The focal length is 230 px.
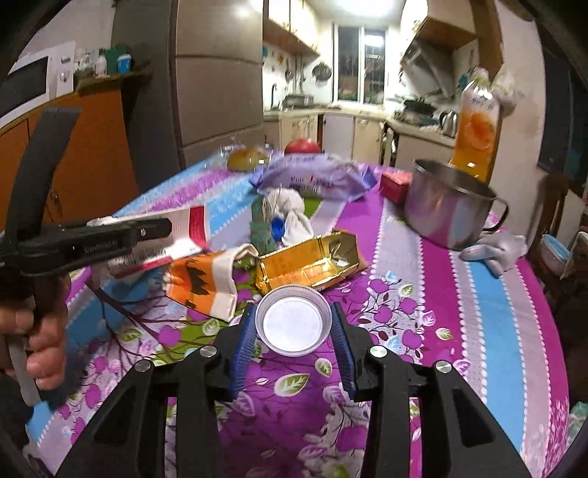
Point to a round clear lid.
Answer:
[293,321]

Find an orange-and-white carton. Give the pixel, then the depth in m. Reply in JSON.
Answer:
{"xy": [206, 287], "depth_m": 0.185}

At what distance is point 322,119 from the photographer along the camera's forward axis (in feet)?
8.166

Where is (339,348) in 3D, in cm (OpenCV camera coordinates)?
(2.1, 4.4, 9.5)

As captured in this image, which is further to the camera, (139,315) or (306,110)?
(306,110)

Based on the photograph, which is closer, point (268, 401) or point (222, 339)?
point (222, 339)

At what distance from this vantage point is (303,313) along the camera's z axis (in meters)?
0.125

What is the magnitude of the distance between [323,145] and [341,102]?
2.726 ft

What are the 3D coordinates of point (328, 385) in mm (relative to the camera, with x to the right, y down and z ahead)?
(24, 94, 137)

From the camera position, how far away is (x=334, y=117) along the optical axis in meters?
2.451

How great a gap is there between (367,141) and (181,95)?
8.079 feet

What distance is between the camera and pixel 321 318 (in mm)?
123

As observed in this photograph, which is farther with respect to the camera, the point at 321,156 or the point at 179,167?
the point at 179,167

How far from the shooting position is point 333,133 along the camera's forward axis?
2.576m

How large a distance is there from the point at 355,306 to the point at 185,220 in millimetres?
178

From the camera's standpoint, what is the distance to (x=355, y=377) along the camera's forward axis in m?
0.069

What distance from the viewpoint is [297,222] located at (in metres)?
0.280

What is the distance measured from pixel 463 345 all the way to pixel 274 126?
1.626 m

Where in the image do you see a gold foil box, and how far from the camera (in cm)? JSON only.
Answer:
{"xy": [312, 263], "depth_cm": 21.0}

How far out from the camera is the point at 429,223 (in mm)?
264
